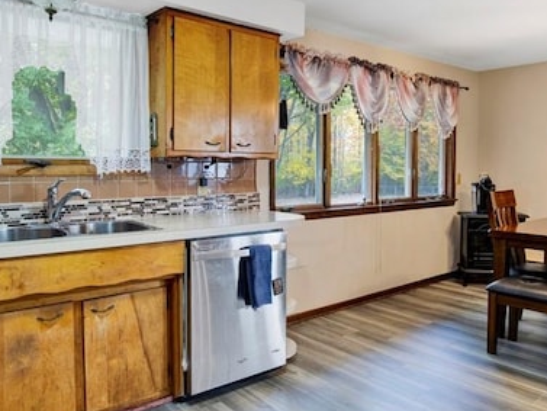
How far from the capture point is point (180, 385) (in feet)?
8.50

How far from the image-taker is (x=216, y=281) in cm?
261

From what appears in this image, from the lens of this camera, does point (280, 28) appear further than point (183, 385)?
Yes

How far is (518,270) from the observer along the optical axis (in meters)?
3.47

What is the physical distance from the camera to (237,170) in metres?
3.41

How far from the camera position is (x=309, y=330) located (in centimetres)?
365

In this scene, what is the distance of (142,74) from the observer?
289cm

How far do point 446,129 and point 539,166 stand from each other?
110 centimetres

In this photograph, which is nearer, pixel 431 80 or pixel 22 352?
pixel 22 352

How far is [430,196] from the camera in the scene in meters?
4.97

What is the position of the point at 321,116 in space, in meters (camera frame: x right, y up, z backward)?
(0.40, 0.75, -3.89)

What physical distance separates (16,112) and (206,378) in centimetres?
177

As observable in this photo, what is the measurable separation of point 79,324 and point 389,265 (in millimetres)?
3024

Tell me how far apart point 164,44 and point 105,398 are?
192cm

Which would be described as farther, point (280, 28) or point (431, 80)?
point (431, 80)

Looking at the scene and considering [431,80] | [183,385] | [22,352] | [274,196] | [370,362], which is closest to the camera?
[22,352]

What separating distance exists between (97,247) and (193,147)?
888 millimetres

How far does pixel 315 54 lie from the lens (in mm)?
3591

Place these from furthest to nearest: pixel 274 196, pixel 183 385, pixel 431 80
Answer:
pixel 431 80, pixel 274 196, pixel 183 385

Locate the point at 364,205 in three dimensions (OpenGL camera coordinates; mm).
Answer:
(834, 7, -4254)

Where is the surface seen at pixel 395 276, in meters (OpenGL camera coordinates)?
(1.19, -0.68, -4.61)

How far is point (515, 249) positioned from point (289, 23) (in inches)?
92.1

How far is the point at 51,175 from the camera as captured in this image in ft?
8.75
